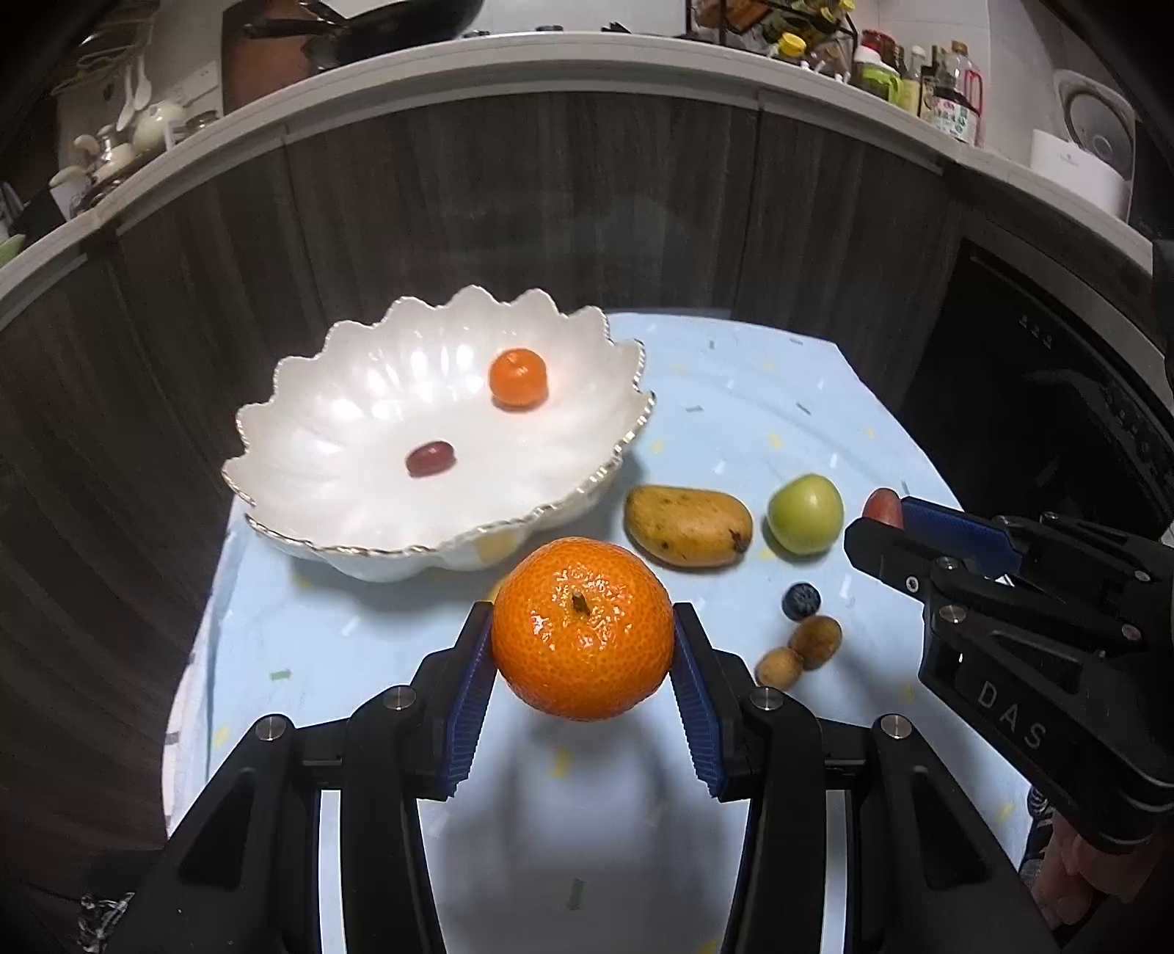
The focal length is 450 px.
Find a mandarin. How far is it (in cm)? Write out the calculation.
Position in the image: (580, 614)
Edges: (491, 628), (673, 628)
Size in the image = 673 − 491 = 182 px
True size ≈ 4.2 cm
Distance from the camera = focal length × true size / size in the image = 450 × 4.2 / 182 = 10.4 cm
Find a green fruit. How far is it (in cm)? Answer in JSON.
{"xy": [805, 514], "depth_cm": 23.1}
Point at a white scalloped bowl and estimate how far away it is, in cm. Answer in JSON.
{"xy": [320, 472], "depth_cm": 28.6}
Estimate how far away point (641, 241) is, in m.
0.512
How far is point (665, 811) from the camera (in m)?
0.160
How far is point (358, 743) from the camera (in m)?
0.060
